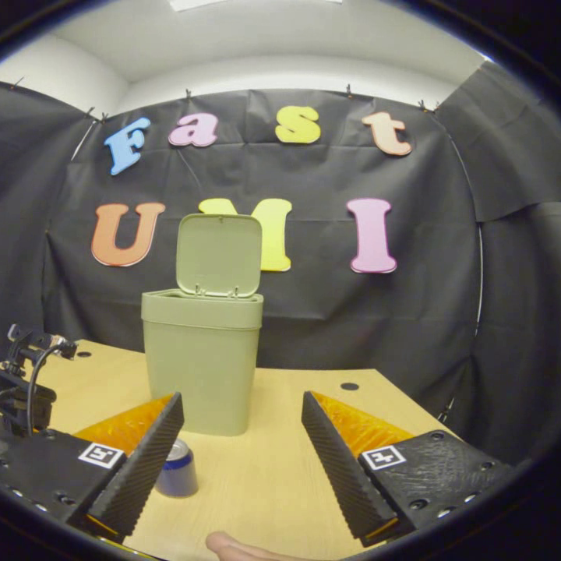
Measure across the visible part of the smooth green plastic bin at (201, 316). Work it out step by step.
Real span ≈ 18.3 cm
Opposite edges: (143, 322), (260, 326)
Span in pixels = √((260 - 143)² + (326 - 322)²) = 117 px
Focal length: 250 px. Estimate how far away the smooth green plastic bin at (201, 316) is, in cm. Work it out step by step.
Distance = focal length · real span / span in pixels = 250 · 18.3 / 117 = 39.1 cm
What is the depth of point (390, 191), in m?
0.738
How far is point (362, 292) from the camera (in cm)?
78.1
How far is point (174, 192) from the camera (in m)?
0.923
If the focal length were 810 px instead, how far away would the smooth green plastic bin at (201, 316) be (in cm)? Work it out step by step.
Distance = focal length · real span / span in pixels = 810 · 18.3 / 117 = 126.7 cm
